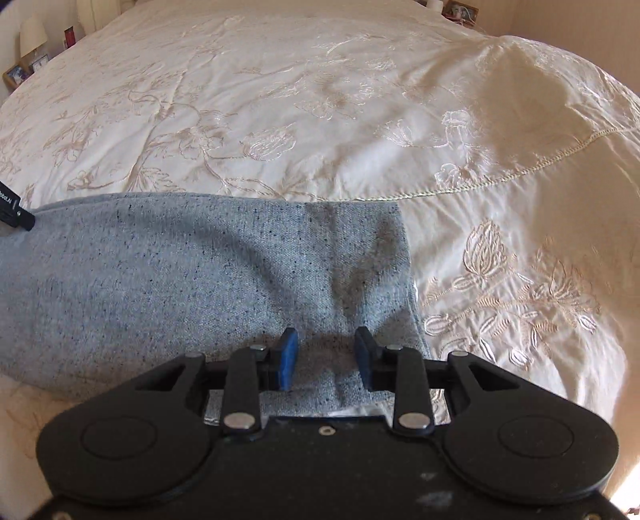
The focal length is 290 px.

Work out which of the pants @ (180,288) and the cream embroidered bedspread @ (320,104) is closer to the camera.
pants
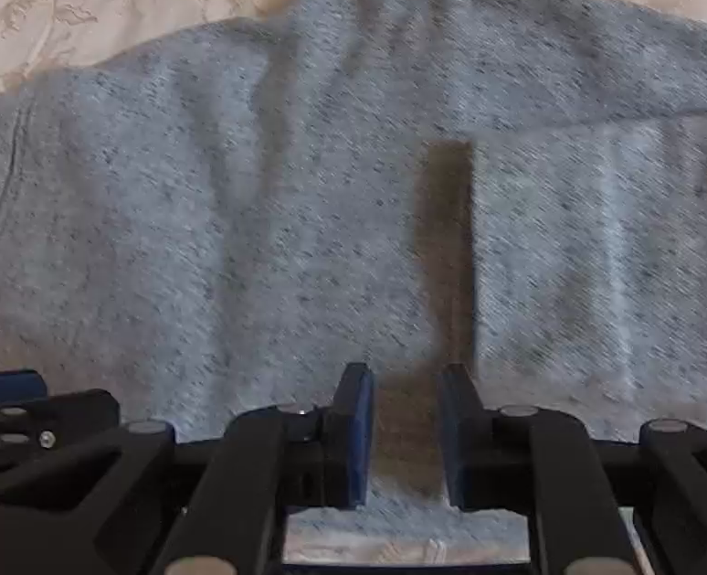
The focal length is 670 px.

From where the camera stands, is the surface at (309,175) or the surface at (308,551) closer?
surface at (308,551)
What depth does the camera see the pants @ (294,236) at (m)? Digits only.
0.275
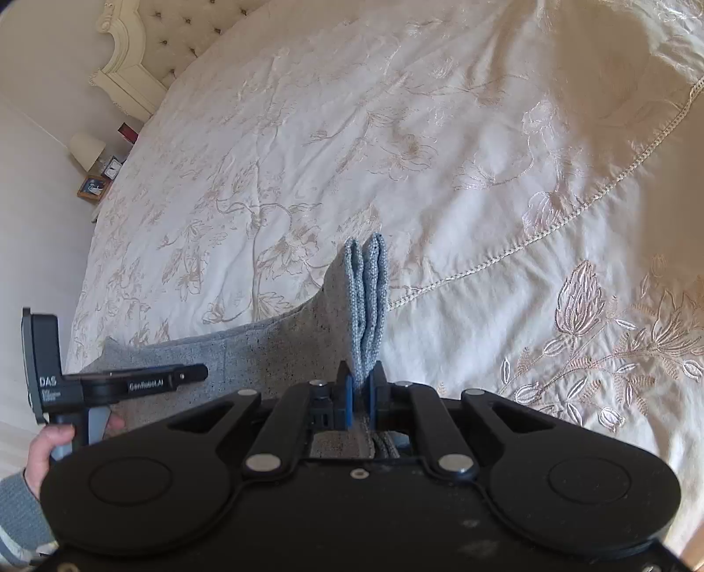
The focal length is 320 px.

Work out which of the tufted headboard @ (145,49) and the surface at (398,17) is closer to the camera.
surface at (398,17)
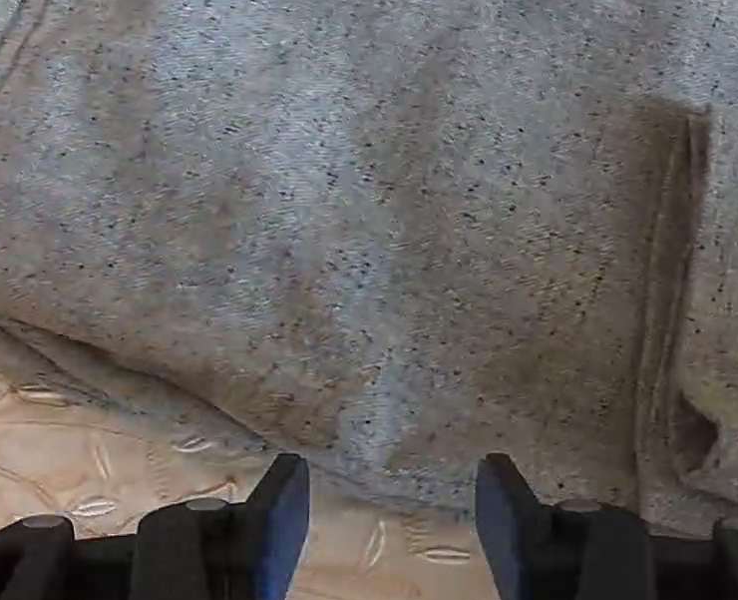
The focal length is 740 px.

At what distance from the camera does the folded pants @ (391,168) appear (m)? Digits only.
0.259
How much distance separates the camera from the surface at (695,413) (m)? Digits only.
0.204
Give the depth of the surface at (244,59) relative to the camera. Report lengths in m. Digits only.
0.266
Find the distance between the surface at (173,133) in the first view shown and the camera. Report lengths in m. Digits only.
0.267
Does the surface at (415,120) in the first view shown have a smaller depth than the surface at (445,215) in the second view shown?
no
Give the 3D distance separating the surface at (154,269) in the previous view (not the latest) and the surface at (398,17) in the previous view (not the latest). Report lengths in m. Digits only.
0.714
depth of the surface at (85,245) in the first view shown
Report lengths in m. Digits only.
0.163
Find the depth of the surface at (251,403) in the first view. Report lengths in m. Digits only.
0.062
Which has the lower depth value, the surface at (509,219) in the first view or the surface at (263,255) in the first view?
surface at (263,255) in the first view
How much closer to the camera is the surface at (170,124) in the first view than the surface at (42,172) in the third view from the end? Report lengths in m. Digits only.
0.051
